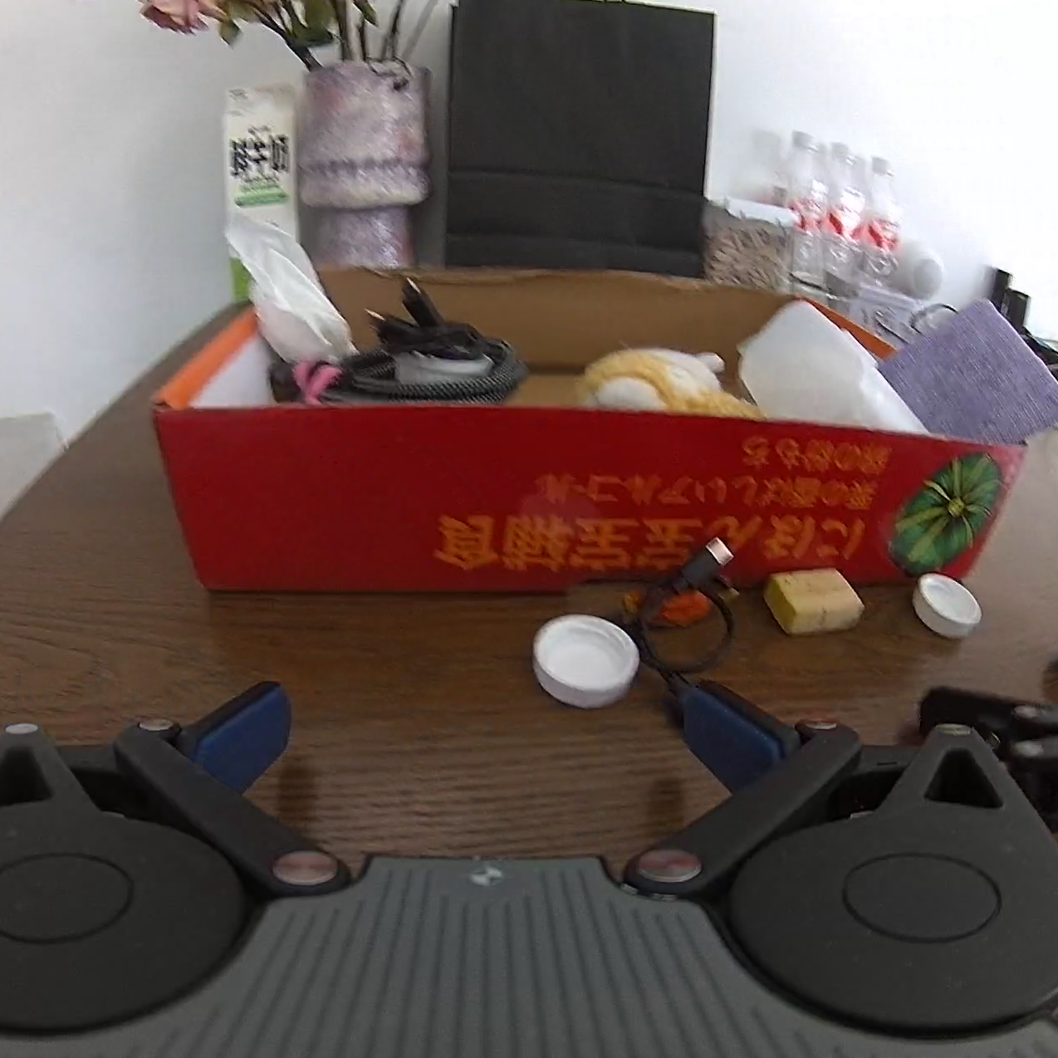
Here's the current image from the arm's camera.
### If you stood facing the lens, would the white cap @ (x=584, y=662) be on your right compared to the yellow block @ (x=812, y=602)?
A) no
B) yes
B

### Of the yellow block @ (x=812, y=602) or the white cap @ (x=584, y=662), which would a left-moving sweep hit last?
A) the white cap
B) the yellow block
A

